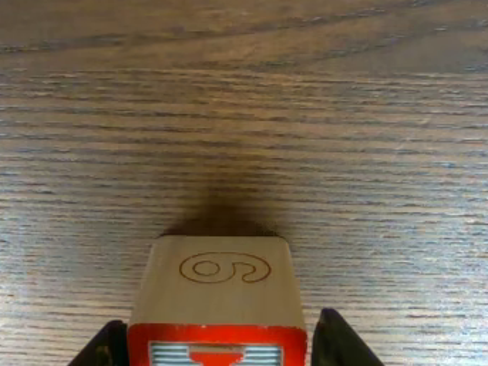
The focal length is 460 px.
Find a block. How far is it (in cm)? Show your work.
Location: (216, 335)
Endpoints: (128, 336), (306, 336)
Apparent size = 306 - 128 = 178 px
Physical size: about 3.0 cm
Distance = focal length * physical size / apparent size = 460 * 3.0 / 178 = 7.8 cm
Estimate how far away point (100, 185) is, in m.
0.101
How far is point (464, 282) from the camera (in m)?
0.106
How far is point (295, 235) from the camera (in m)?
0.103
